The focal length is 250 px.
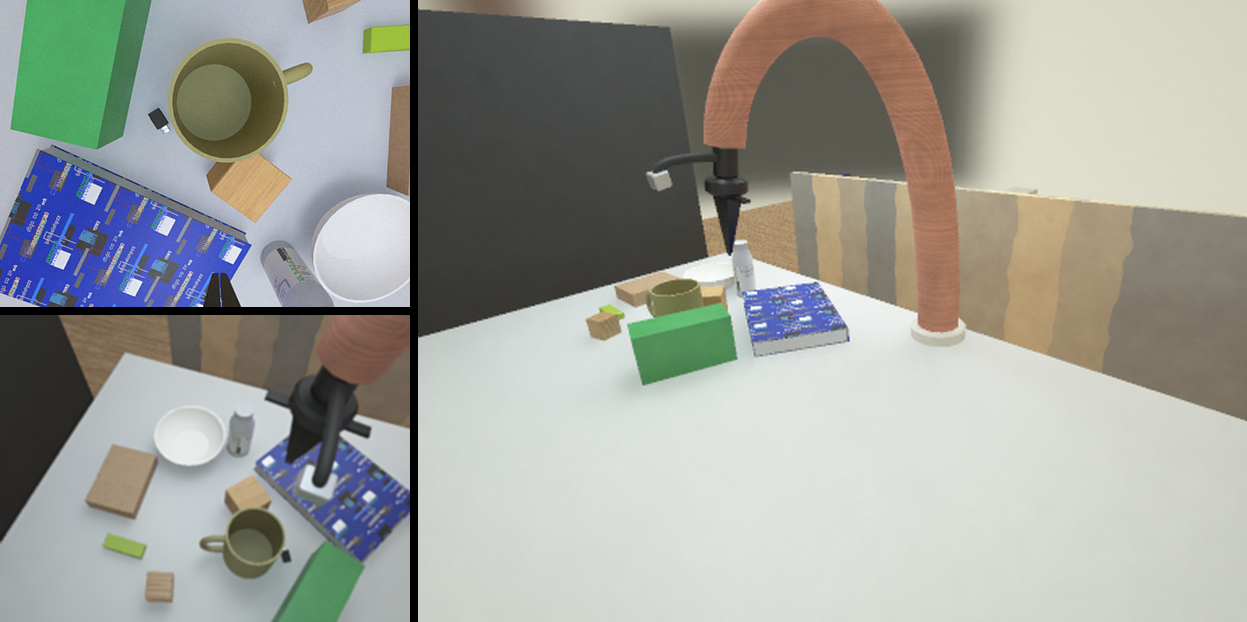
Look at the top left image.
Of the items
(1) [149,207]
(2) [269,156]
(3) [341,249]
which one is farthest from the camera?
(3) [341,249]

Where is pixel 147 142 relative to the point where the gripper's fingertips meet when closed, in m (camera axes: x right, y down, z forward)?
(-0.069, -0.088, 0.102)

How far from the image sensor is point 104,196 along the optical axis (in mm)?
238

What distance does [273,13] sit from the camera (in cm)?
24.1

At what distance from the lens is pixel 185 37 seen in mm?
240

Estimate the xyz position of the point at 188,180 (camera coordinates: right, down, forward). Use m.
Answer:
(-0.019, 0.029, 0.268)

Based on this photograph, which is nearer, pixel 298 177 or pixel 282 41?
pixel 282 41

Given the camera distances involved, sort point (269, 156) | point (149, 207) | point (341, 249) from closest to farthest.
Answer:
point (149, 207), point (269, 156), point (341, 249)

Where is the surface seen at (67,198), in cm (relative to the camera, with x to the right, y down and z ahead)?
(-13.2, 4.3, 23.6)

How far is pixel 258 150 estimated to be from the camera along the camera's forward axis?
0.174 meters

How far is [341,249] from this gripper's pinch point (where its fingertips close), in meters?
0.214

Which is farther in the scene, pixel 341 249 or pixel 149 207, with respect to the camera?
pixel 341 249

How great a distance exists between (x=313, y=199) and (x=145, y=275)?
0.674ft

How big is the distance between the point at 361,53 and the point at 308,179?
0.143 metres

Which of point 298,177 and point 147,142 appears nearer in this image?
point 147,142

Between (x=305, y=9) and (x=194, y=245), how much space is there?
0.262m

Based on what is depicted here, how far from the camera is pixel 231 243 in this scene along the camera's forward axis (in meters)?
0.259

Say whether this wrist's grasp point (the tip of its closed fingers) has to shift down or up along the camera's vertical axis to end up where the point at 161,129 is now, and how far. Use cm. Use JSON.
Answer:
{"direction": "up", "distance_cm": 10.1}

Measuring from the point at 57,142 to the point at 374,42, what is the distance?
0.332m

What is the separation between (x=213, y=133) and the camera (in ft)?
0.840

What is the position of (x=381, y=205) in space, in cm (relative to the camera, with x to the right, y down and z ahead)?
(19.8, 5.9, 27.6)

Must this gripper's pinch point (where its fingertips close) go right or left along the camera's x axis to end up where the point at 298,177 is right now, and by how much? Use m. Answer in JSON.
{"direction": "right", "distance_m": 0.097}

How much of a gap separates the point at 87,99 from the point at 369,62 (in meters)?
0.276

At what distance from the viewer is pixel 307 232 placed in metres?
0.292

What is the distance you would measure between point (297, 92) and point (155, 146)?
0.160 metres

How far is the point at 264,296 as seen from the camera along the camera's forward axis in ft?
1.000

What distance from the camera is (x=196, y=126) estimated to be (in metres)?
0.253
